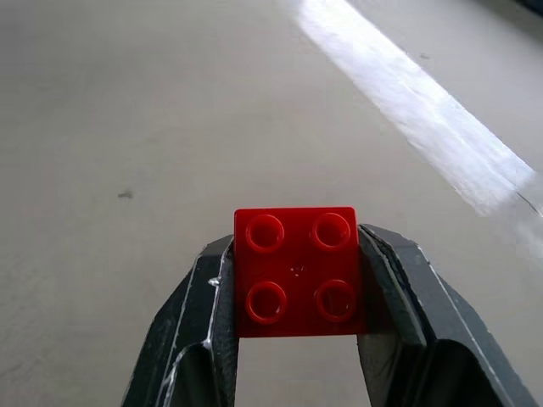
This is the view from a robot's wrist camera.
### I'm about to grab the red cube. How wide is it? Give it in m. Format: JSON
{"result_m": 0.030}

